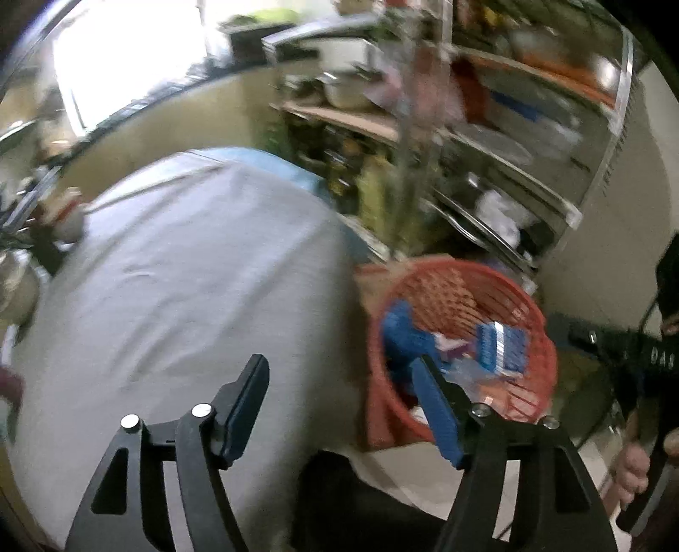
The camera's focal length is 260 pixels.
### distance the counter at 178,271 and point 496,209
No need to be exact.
24 in

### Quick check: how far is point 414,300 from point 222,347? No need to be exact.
10 in

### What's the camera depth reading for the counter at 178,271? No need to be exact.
11 in

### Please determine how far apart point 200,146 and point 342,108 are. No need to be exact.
40 in

